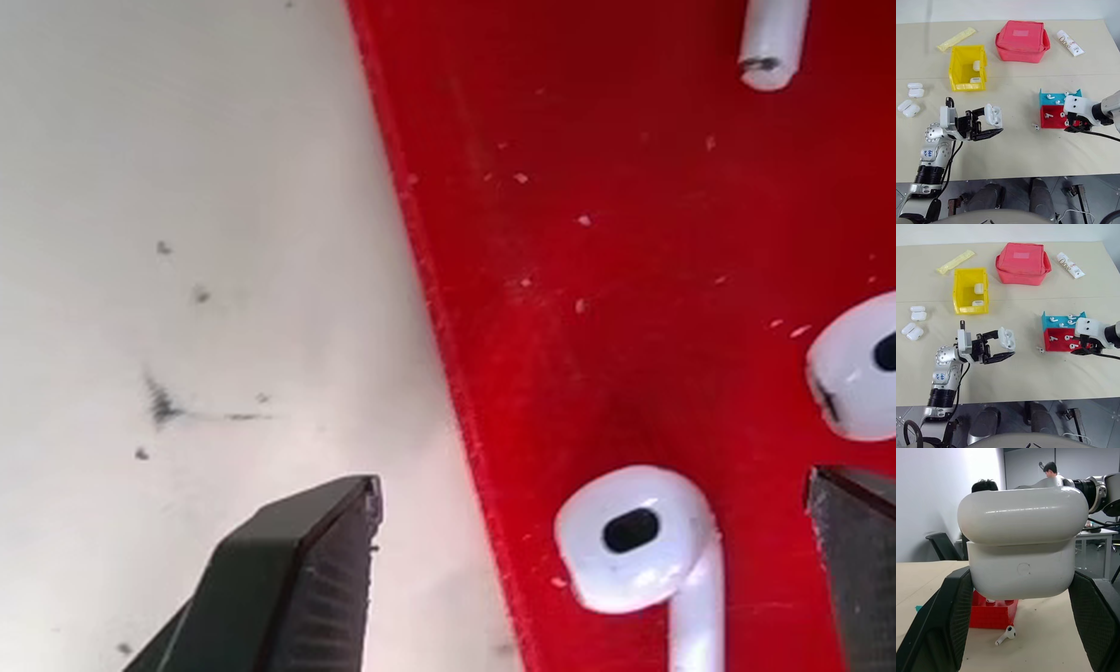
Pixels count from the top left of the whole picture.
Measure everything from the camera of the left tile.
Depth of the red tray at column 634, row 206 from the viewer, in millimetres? Its depth is about 130 mm.
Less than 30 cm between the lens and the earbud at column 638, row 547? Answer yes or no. yes
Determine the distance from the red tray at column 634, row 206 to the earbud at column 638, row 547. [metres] Somewhere around 0.046 m.
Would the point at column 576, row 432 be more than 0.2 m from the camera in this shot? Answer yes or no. no
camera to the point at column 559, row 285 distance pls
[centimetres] Somewhere near 13.0 cm.
